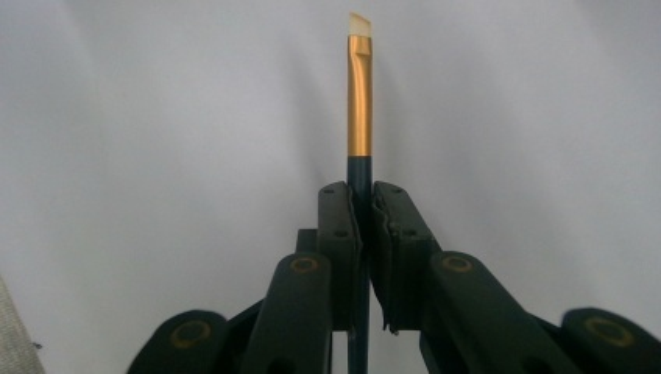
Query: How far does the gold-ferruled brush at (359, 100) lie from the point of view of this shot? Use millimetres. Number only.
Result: 86
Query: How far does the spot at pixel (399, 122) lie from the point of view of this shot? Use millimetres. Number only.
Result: 136
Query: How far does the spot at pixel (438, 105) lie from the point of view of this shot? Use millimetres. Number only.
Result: 137
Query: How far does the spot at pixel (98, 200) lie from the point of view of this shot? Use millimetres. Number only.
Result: 134
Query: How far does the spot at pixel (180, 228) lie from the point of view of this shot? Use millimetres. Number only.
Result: 134
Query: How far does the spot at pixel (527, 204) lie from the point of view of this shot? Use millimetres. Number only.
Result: 136
